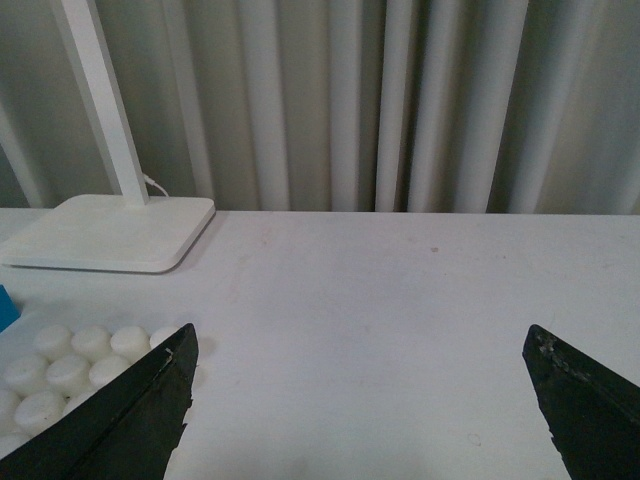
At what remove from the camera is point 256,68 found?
1.633 ft

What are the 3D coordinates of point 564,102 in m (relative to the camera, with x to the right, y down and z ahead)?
(0.288, -0.168, 0.465)

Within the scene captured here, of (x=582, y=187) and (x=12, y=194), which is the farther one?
(x=12, y=194)

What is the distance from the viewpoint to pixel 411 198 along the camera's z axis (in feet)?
1.854

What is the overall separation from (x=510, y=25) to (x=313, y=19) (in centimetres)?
22.3

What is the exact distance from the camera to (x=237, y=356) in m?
0.329

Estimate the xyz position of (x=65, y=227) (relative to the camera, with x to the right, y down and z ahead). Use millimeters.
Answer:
(-316, -21, 489)

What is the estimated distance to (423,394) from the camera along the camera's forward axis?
293mm

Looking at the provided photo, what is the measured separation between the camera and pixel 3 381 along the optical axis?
305 mm

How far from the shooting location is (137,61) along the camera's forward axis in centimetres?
52.8

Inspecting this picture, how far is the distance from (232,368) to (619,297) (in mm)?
371

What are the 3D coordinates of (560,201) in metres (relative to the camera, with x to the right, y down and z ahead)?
(0.348, -0.063, 0.572)

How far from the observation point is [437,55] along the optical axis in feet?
1.507

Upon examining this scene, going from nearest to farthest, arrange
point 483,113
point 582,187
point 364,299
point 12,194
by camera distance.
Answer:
point 364,299, point 483,113, point 582,187, point 12,194

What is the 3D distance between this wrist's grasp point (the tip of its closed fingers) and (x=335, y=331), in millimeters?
257

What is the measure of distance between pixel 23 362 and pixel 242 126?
1.280ft

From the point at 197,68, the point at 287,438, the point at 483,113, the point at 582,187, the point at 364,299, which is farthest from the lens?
the point at 582,187

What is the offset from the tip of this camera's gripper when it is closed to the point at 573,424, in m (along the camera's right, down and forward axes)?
(0.045, 0.015, -0.019)

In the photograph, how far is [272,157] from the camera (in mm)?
556

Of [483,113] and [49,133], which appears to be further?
[49,133]

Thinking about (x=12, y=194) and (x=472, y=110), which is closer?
(x=472, y=110)

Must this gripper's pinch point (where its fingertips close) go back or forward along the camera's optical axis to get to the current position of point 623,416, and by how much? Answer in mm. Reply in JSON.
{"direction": "back", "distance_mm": 31}

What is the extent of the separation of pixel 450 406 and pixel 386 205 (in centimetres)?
33.6

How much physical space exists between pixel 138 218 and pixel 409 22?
15.76 inches

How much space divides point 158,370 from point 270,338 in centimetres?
27.0

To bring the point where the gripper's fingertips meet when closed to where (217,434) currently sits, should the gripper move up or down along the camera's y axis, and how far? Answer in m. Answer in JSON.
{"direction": "down", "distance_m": 0.106}

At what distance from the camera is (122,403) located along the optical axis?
2.83 inches
